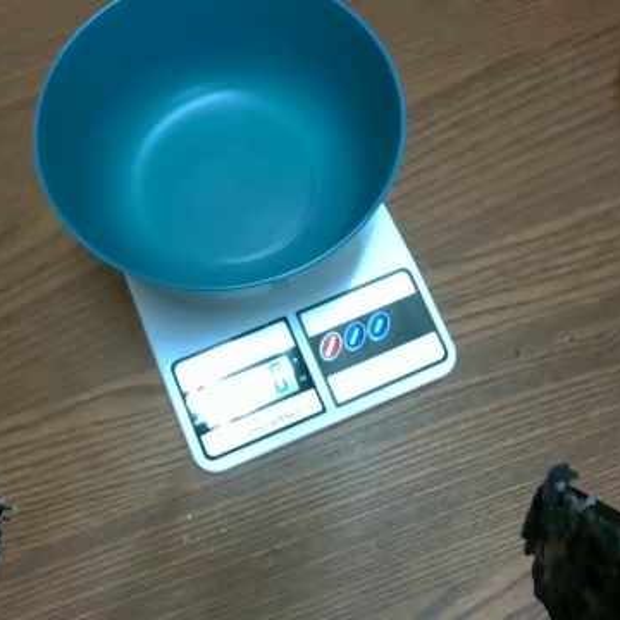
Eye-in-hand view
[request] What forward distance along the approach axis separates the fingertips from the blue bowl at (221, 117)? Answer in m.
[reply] 0.261
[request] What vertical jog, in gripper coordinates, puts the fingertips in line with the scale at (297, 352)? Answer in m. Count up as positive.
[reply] -0.080
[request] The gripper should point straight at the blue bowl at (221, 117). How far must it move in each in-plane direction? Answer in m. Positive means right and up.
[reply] (-0.028, 0.031)
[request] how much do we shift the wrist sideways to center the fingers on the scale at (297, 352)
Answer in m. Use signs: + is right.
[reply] 0.014
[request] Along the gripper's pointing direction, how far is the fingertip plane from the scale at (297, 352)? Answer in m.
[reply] 0.189
